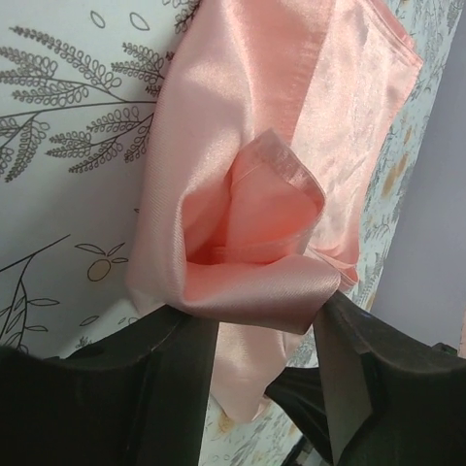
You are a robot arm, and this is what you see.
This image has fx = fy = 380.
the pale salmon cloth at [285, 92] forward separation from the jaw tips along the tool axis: 68 millimeters
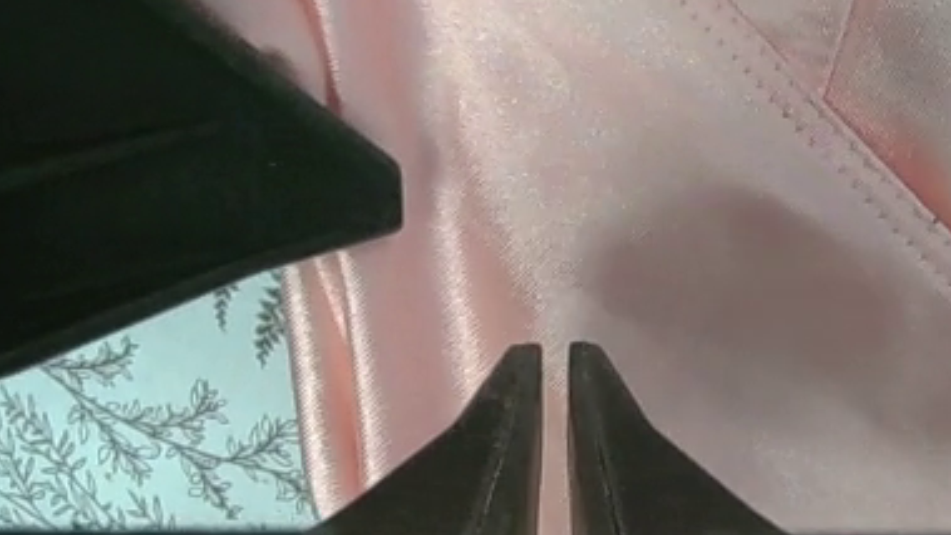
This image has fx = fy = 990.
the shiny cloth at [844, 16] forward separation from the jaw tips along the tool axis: 50 millimeters
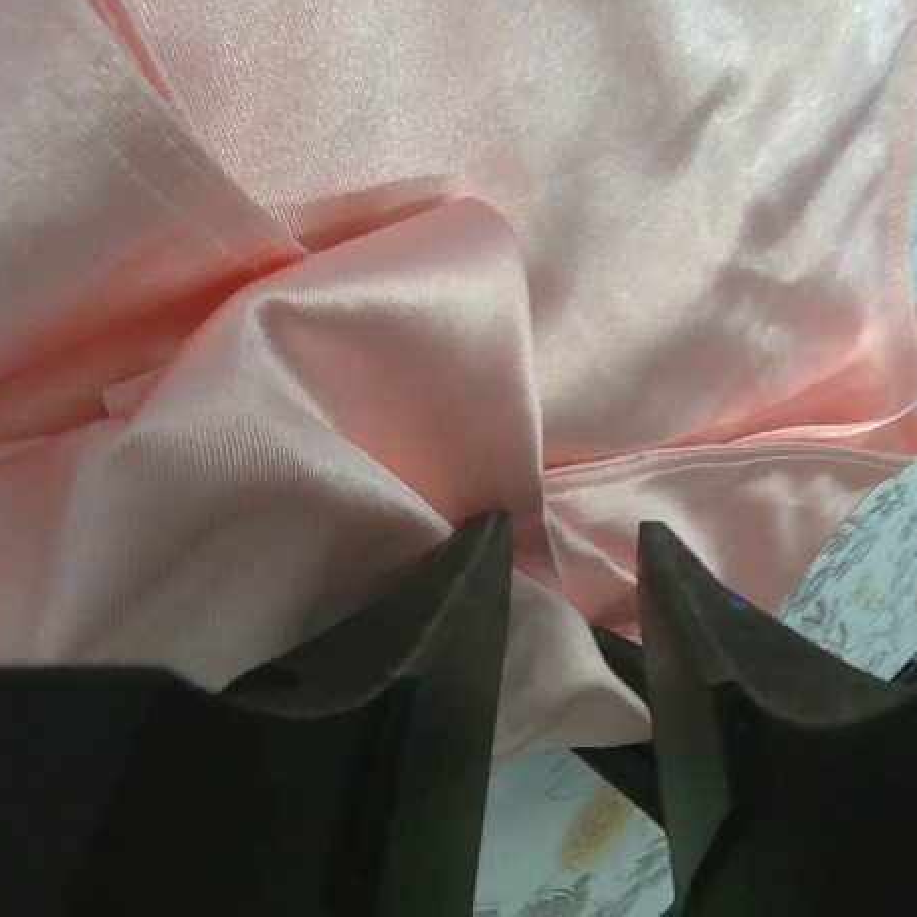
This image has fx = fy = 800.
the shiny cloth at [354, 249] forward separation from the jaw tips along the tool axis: 11 millimeters
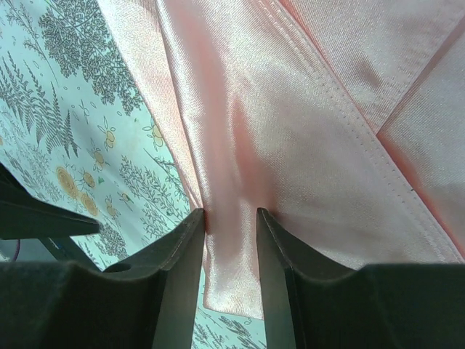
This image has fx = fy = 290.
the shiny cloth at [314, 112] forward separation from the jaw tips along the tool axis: 19 millimeters
